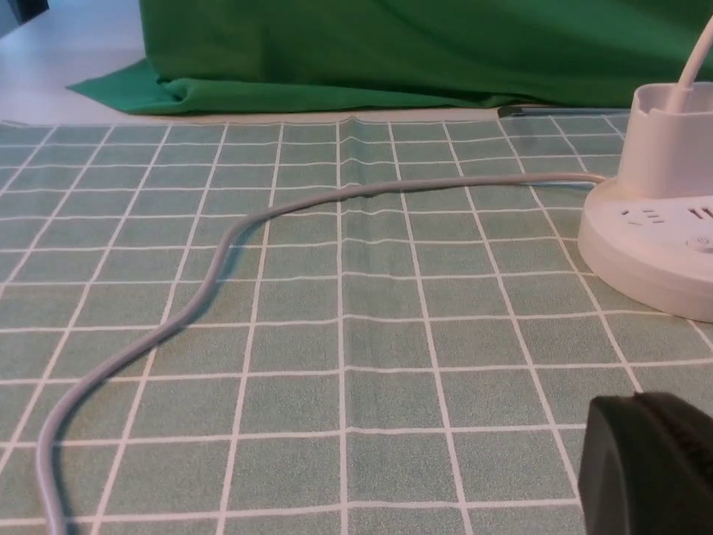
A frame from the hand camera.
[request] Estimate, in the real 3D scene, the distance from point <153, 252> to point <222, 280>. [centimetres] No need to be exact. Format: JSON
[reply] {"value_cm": 5}
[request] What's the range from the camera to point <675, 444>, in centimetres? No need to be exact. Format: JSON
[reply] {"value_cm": 9}
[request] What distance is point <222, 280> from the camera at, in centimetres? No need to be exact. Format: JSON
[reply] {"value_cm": 38}
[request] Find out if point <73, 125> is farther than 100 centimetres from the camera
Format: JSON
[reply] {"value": false}
